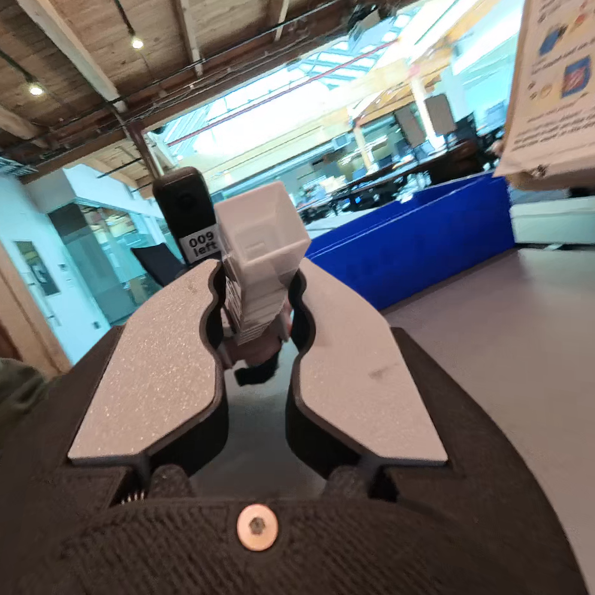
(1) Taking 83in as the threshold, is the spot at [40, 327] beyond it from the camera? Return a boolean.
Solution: False
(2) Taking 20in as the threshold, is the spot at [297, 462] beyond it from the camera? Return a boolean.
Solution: False
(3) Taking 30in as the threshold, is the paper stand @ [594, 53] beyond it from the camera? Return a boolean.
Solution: False
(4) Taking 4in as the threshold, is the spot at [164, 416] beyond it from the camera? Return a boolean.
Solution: False
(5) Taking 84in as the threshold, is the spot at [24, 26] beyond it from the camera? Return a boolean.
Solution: True
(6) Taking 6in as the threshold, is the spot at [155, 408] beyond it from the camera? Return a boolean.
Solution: False
